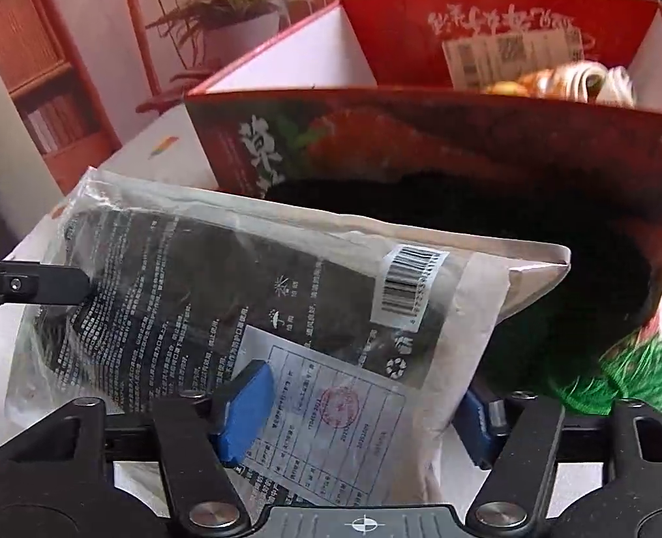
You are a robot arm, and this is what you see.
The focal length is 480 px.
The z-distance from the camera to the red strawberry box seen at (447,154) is 24.4cm.
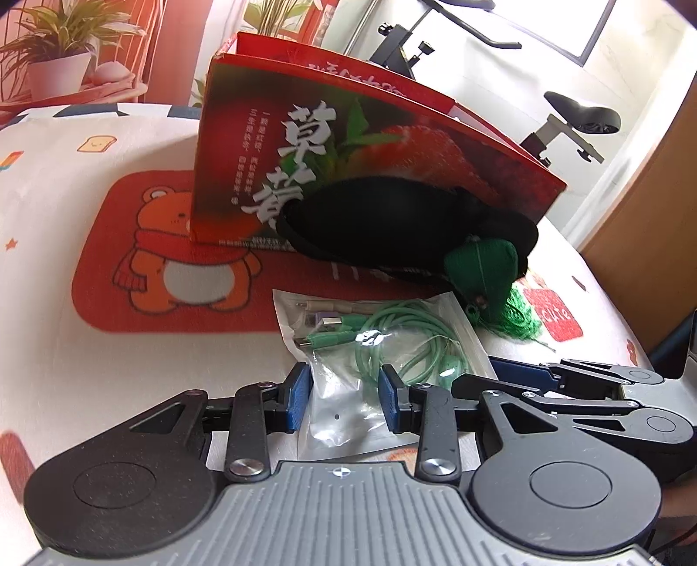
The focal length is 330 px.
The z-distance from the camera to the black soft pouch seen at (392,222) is 21.1cm.
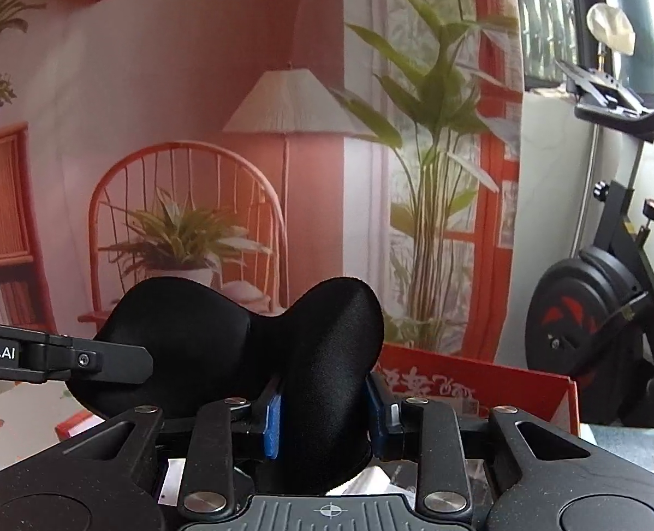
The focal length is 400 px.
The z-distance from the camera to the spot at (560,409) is 27.4cm.
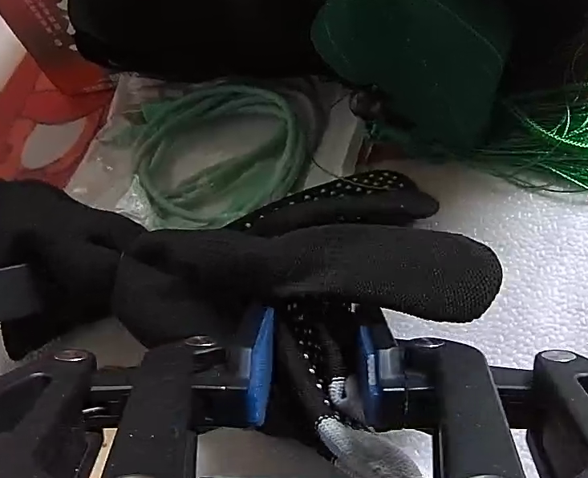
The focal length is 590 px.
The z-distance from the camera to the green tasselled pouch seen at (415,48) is 18.8cm.
